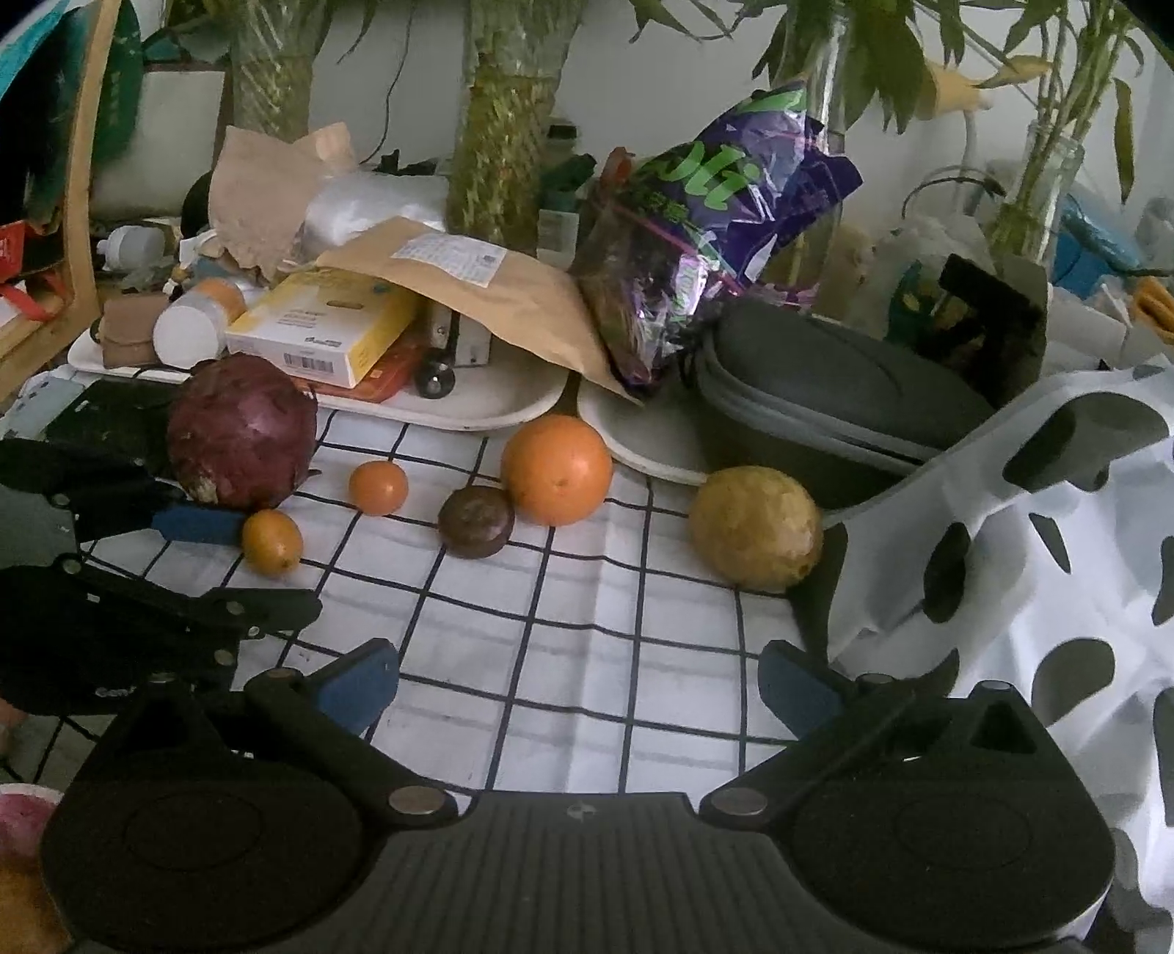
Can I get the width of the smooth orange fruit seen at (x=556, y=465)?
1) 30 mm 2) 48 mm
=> 2
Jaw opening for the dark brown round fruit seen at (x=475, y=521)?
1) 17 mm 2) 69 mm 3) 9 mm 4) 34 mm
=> 4
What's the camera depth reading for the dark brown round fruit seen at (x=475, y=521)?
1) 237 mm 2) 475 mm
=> 1
